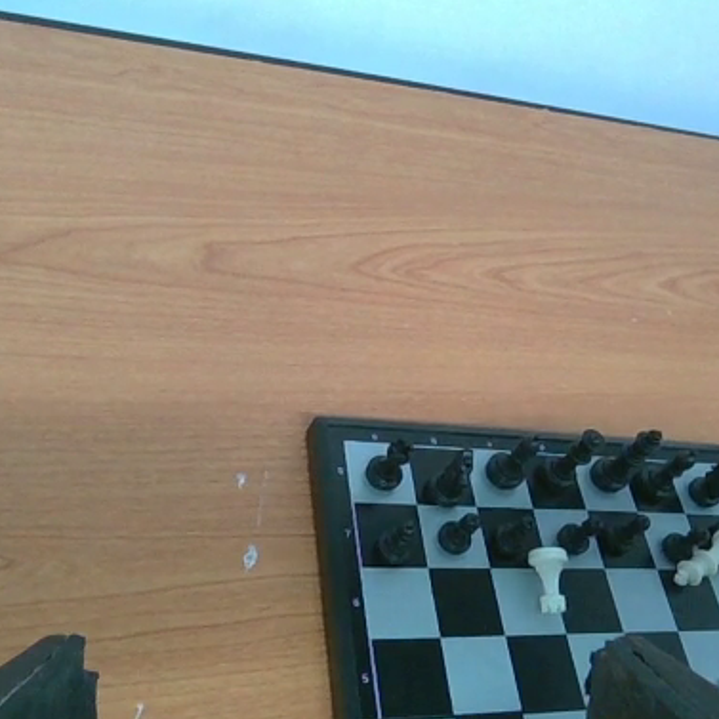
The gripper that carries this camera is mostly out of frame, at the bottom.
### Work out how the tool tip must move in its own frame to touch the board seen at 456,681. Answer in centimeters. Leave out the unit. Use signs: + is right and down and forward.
4.8, 16.1, 16.4

